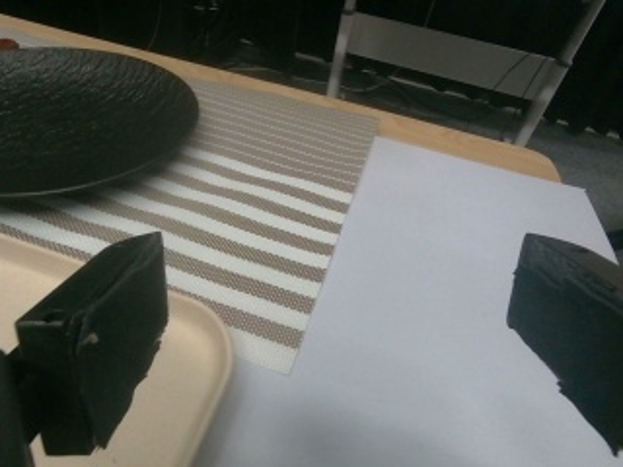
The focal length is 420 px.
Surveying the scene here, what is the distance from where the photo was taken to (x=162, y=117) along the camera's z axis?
1.031 ft

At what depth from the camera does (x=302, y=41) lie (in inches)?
80.29

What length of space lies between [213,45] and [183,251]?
5.964 feet

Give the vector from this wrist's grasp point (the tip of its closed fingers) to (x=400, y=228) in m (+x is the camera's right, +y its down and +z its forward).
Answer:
(0.055, -0.010, 0.174)

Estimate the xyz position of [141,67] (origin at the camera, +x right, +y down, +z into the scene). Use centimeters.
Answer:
(-14.7, -14.4, 35.8)

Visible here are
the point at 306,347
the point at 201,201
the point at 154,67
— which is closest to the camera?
the point at 306,347

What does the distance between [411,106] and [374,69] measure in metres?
0.272

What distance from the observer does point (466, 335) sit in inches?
9.02

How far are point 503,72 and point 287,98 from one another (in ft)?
4.425

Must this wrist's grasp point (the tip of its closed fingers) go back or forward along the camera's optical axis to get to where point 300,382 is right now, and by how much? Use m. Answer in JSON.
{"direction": "forward", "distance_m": 0.081}

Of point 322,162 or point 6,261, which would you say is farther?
point 322,162

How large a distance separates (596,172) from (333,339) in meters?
1.927

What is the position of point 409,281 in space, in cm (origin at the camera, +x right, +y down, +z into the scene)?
(5.8, 2.8, 25.2)

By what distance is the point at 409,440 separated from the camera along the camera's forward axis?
0.598 feet

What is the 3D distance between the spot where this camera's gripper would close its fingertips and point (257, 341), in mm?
108

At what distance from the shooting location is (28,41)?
0.437 meters

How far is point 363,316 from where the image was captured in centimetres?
22.7

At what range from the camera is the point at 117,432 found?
16.3cm

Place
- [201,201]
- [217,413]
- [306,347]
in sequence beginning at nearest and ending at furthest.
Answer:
[217,413] → [306,347] → [201,201]

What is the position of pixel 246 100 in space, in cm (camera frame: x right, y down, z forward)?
(-6.1, -12.4, 39.2)

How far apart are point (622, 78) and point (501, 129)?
50.8 centimetres

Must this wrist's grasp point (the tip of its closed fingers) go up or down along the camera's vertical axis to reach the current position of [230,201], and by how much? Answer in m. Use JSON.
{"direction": "up", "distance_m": 0.028}

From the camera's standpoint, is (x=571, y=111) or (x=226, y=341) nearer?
(x=226, y=341)

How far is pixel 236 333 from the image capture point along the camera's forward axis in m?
0.207

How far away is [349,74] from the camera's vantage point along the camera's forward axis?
1.982m

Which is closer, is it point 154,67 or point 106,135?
point 106,135

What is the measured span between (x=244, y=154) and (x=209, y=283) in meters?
0.129
